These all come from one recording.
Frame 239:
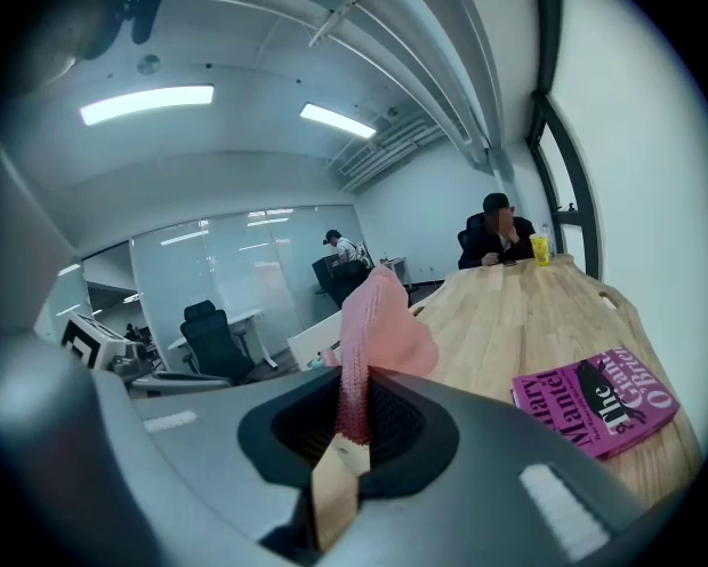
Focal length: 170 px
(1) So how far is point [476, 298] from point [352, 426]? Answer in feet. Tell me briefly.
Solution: Looks like 2.3 ft.
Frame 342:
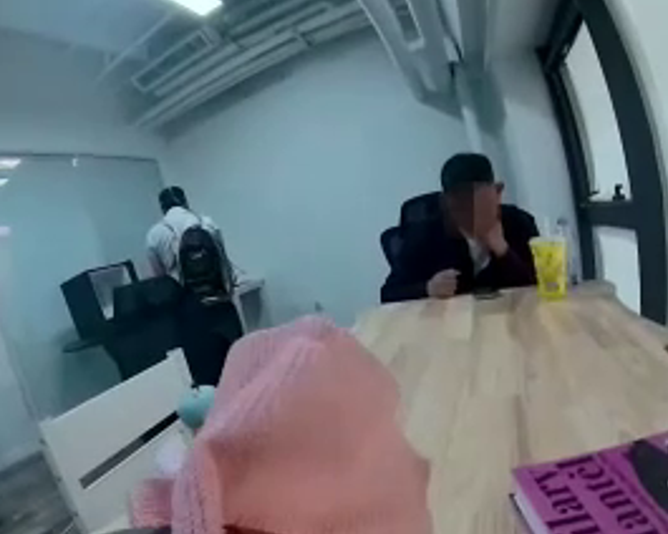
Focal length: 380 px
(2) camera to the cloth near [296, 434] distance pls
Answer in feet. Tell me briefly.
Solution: Estimated at 0.3 ft.
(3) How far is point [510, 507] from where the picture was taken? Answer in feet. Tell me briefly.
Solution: 1.0 ft.
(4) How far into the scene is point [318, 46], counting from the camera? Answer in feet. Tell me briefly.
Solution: Approximately 11.7 ft.
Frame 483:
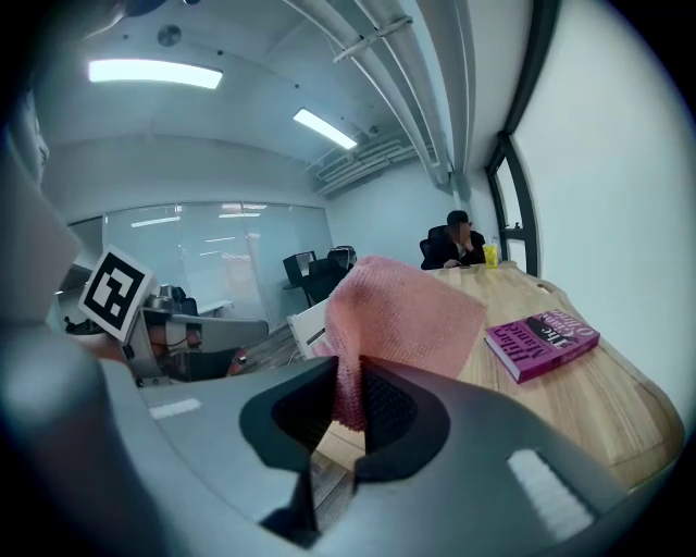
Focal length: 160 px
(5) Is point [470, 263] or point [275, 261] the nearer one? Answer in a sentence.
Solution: It looks like point [470, 263] is nearer.
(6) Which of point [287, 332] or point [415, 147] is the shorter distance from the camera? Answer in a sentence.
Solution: The nearer one is point [415, 147].
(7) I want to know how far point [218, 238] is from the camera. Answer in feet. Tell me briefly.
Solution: 7.1 ft, roughly.
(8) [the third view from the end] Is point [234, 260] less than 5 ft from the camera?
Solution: no
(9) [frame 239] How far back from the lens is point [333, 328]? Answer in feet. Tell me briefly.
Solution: Around 2.2 ft.
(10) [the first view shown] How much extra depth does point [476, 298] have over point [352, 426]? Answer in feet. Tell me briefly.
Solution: Close to 1.7 ft.
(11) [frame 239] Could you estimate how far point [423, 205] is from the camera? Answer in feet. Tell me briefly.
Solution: 10.4 ft.
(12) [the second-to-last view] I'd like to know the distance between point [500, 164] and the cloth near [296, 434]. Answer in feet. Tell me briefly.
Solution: approx 9.7 ft
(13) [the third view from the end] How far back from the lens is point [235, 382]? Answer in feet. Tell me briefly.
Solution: Close to 4.0 ft.
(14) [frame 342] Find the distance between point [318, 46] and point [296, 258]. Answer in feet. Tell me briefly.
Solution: Around 6.8 ft, point to point.
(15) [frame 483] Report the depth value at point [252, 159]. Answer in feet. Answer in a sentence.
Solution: It's 8.4 ft away.
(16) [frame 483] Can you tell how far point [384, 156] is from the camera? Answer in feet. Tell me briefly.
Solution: 9.2 ft, roughly.
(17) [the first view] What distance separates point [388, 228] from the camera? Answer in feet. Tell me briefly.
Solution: About 12.8 ft.
